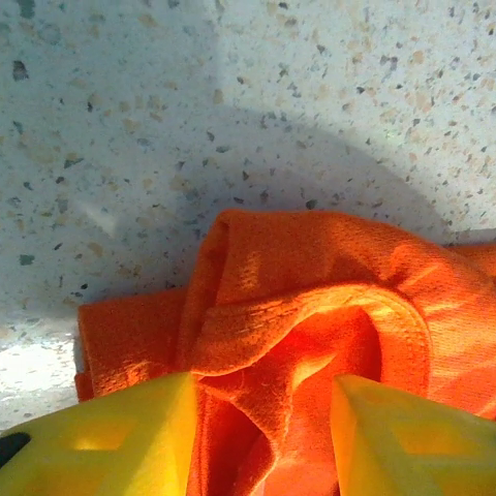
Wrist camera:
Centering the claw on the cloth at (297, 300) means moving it 1 cm right and 2 cm up.
